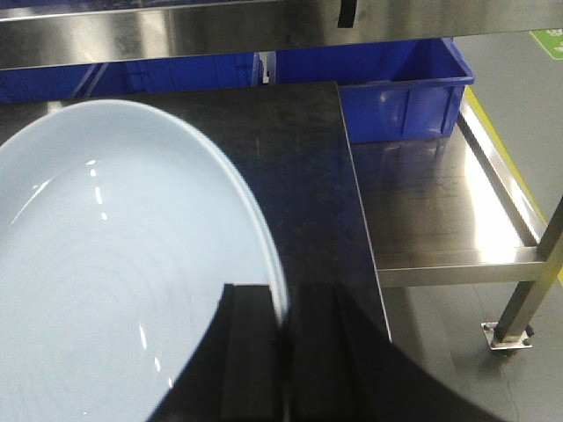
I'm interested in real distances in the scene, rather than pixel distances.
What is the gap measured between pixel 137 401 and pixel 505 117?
1.914 m

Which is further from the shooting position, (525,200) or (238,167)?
(525,200)

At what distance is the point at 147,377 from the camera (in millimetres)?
150

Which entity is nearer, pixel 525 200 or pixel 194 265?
pixel 194 265

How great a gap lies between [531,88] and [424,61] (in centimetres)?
94.6

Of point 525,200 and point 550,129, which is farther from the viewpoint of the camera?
point 550,129

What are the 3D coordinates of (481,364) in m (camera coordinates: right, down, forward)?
(0.494, 0.417, 1.090)

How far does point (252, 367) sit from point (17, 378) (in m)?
0.121

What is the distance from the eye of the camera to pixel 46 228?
0.175 meters

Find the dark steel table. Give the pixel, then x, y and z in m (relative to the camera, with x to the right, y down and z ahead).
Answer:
(299,149), at (0.019, -0.048, 0.456)

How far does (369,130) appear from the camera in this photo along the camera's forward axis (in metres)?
1.164

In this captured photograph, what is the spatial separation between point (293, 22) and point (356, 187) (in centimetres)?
23.4

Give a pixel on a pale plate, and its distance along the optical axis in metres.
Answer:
[114, 263], 0.166 metres

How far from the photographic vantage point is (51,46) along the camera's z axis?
522 mm

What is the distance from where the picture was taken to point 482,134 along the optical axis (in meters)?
1.123

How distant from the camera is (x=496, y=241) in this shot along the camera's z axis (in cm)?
88.8

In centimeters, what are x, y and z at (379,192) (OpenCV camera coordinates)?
(23.5, -0.9, 104.8)

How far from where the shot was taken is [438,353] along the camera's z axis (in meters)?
1.125

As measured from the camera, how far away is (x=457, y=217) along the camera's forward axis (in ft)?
3.135
